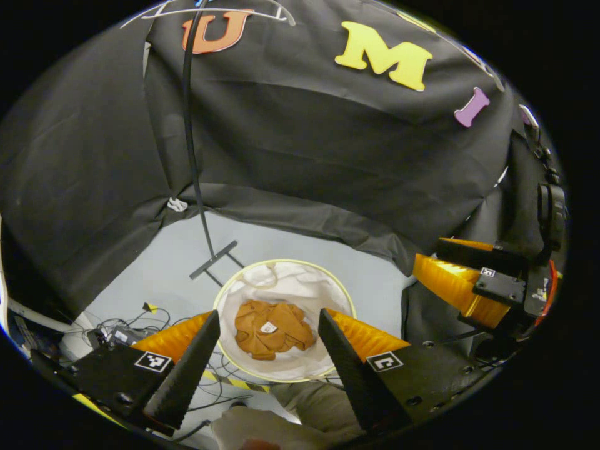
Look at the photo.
The z-distance from the camera to the point at (306, 146) is 749 millimetres.
The z-distance from the camera to the point at (160, 272) is 819 millimetres.
The z-distance from the camera to the point at (171, 247) is 930 millimetres.
The z-distance from the camera to the point at (153, 292) is 741 millimetres.
